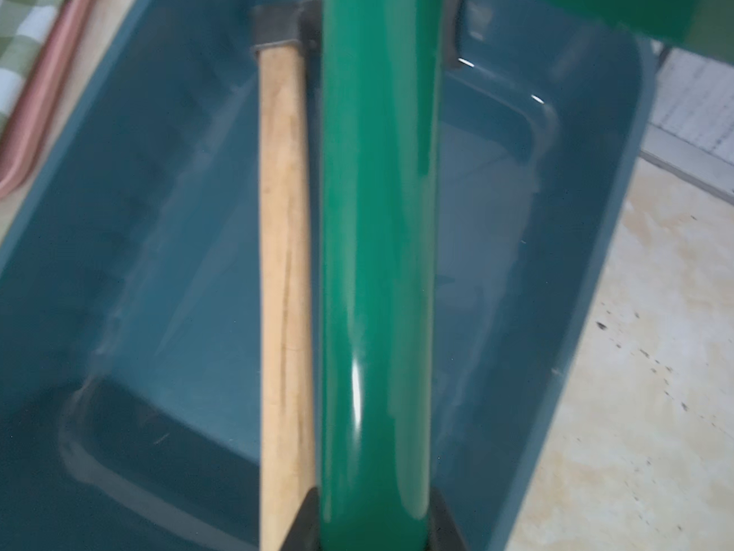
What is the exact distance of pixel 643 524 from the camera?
0.23 metres

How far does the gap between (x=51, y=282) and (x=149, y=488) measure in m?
0.12

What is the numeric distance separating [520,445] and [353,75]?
0.16 metres

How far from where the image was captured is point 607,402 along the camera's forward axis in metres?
0.23

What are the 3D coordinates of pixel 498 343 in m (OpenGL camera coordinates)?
(0.080, -0.038, -0.226)

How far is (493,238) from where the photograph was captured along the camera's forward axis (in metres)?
0.24

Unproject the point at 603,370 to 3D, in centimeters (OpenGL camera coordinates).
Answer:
(15.0, -5.6, -23.7)

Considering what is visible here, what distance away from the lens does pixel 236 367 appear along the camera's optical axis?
23.3 centimetres

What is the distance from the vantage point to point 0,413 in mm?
187

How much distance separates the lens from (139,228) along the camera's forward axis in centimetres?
22.9

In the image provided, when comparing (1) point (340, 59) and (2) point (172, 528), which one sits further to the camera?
(2) point (172, 528)

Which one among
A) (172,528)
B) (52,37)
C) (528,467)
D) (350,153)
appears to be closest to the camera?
(350,153)

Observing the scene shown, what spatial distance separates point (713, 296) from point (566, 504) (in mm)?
159

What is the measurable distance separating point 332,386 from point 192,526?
215 millimetres

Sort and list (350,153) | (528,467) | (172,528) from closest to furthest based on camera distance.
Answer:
(350,153) < (528,467) < (172,528)

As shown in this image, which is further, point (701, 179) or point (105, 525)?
point (701, 179)

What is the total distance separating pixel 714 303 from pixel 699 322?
0.055 feet

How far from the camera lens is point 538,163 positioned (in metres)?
0.24

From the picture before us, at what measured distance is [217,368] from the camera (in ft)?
0.77

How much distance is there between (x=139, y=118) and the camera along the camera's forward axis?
201 millimetres

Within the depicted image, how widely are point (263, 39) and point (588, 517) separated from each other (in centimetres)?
32.3

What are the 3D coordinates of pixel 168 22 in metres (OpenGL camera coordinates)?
(-0.100, 0.120, -0.194)

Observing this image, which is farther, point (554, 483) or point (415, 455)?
point (554, 483)
